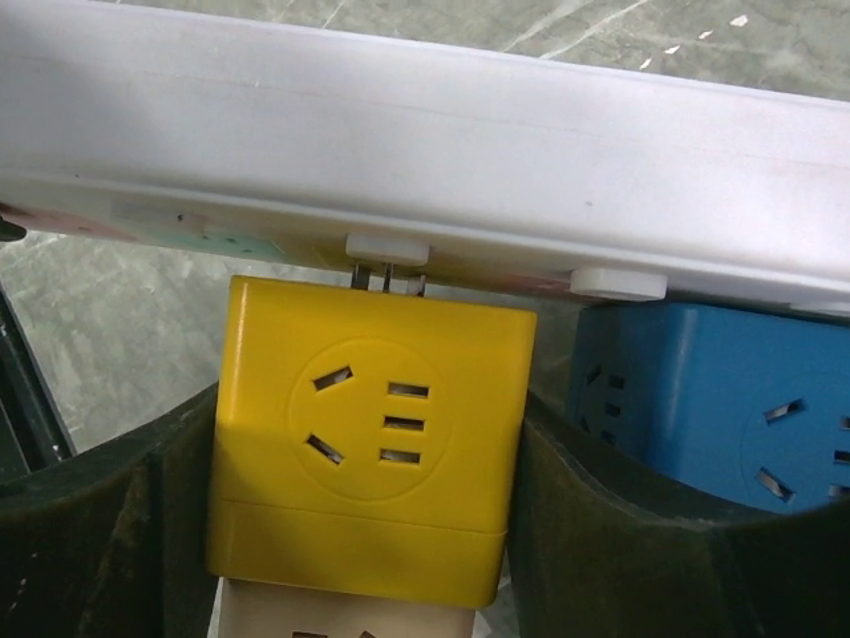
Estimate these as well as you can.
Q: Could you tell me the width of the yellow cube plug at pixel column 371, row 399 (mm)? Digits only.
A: 57
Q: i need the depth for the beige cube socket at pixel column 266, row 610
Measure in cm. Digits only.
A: 11.6
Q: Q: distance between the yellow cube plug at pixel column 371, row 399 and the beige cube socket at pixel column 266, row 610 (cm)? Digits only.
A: 5.0
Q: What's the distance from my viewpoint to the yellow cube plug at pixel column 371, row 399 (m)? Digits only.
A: 0.108
